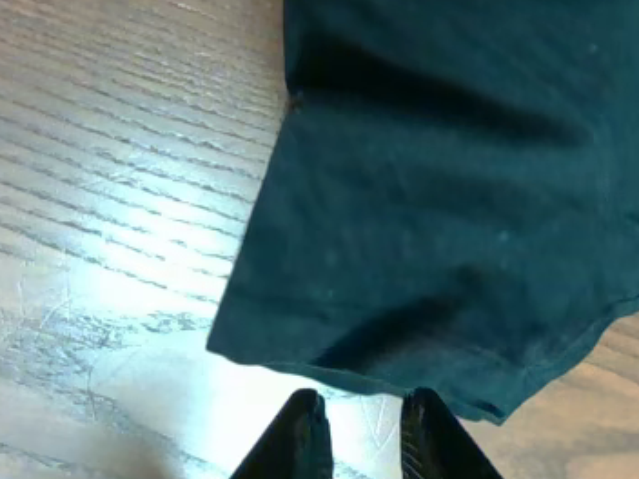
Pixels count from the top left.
The fabric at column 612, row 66 relative to the end effector axis, up/down, as seen from the wrist camera? up by 27 mm
From the wrist camera view, is the fabric on the gripper's left side? True or false? false
The fabric — how far ahead of the fingertips along the approach axis? about 134 mm
